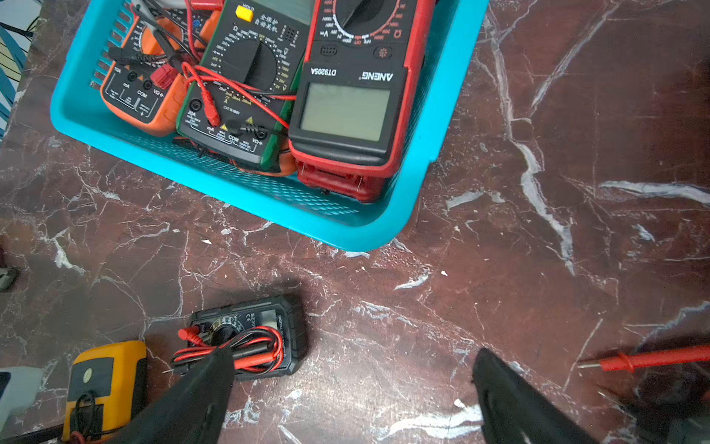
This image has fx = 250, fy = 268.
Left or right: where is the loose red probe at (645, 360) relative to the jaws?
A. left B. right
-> B
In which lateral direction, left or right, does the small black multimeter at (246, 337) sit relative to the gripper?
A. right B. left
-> B
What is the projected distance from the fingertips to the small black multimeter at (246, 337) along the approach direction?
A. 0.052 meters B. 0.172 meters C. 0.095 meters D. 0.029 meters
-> C
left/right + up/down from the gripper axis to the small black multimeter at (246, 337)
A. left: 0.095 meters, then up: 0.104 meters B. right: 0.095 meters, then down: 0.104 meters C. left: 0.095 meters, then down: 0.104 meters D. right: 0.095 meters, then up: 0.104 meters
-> C
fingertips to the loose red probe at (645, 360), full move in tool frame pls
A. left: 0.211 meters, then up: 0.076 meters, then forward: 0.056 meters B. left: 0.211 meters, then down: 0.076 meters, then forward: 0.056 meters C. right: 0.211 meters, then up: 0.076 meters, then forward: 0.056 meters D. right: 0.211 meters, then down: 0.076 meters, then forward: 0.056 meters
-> D
